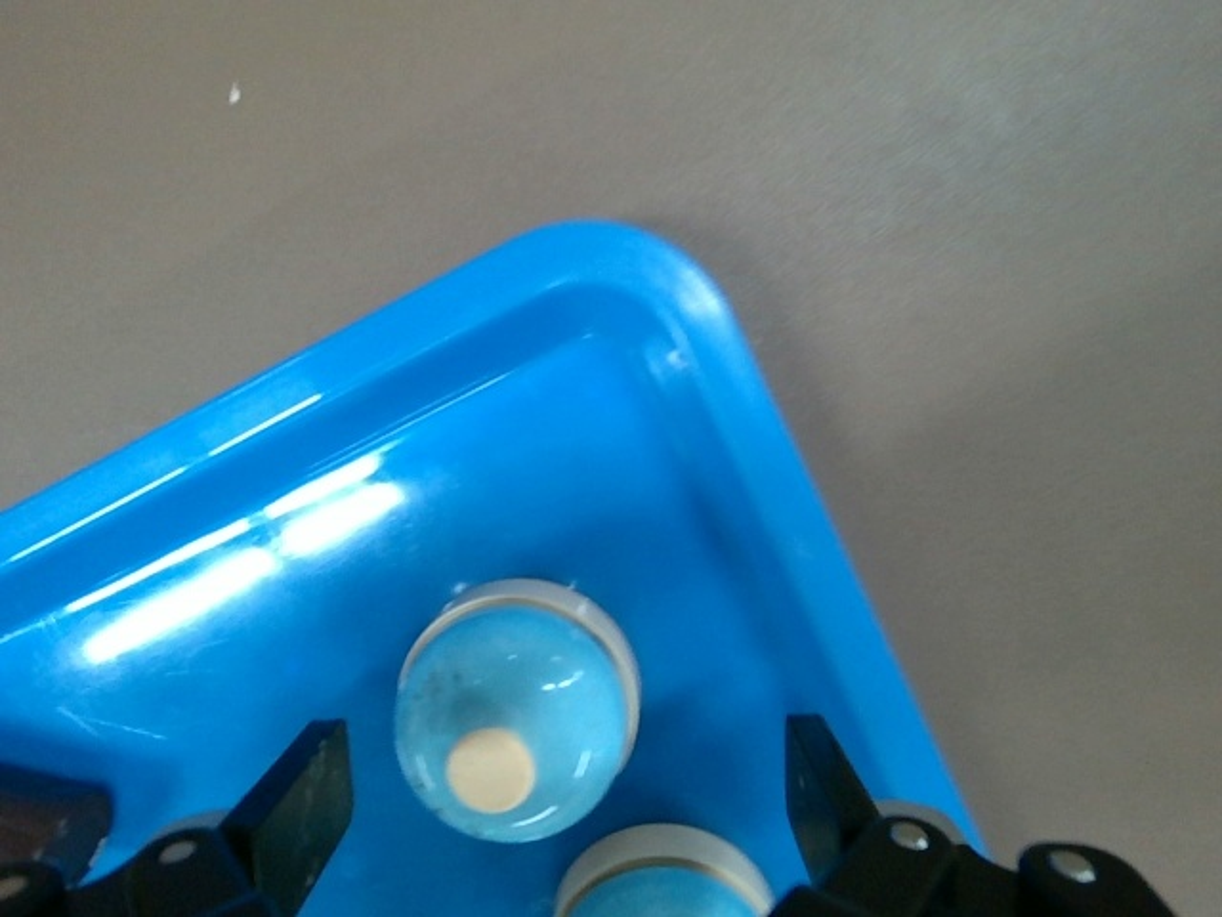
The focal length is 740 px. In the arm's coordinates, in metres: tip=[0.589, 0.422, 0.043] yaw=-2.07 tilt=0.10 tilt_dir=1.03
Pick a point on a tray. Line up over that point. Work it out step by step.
Tray: pixel (558, 415)
Spot straight below the gripper: (574, 705)
Error right in the picture ~ -0.007 m
Error up in the picture ~ 0.068 m
Picture right, in the arm's axes = (cos(yaw), sin(yaw)) = (cos(-2.07), sin(-2.07)) = (-0.479, -0.878)
Picture up, in the arm's axes = (-sin(yaw), cos(yaw)) = (0.878, -0.479)
Move = error right * picture right + error up * picture up = -0.007 * (-0.479, -0.878) + 0.068 * (0.878, -0.479) = (0.063, -0.026) m
Goal = tip + move = (0.589, 0.422) + (0.063, -0.026) = (0.652, 0.396) m
Length of the move = sqrt(0.063**2 + (-0.026)**2) = 0.068 m
Lined up to begin with (within 0.02 m)? 0.068 >= 0.02, so no
